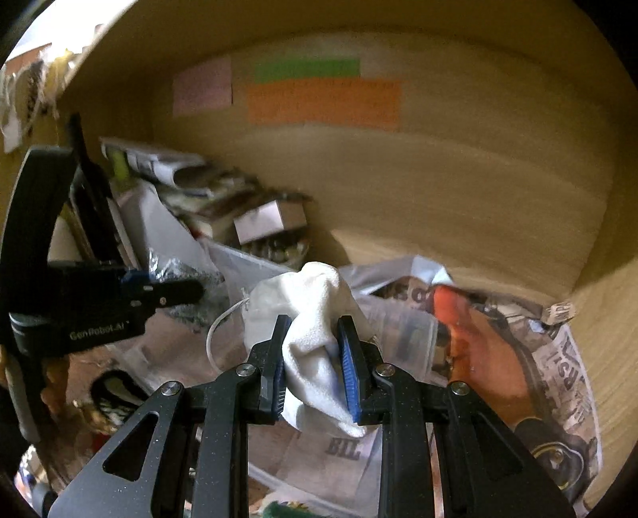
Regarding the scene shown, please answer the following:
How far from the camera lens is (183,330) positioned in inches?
9.77

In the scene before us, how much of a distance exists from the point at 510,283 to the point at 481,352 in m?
0.12

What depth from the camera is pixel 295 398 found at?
94 mm

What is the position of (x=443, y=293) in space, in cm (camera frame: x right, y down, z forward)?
(18.3, 4.2, 30.9)

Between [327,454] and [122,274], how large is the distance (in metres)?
0.22

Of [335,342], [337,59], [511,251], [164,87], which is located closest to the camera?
[335,342]

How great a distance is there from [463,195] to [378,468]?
0.29 m

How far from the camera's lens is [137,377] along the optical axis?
18.6 cm

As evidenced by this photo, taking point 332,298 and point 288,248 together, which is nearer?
point 332,298

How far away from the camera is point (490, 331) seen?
9.87 inches

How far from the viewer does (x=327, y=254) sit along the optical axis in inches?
14.47

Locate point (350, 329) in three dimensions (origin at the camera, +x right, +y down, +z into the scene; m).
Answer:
(0.016, 0.028, 0.103)

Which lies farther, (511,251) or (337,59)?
(511,251)

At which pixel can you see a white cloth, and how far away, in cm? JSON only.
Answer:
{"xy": [315, 319], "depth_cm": 10.4}

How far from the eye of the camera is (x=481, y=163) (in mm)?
213

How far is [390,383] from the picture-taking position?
0.07 m

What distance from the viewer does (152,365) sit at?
20.4 cm

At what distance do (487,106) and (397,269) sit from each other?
0.23 metres
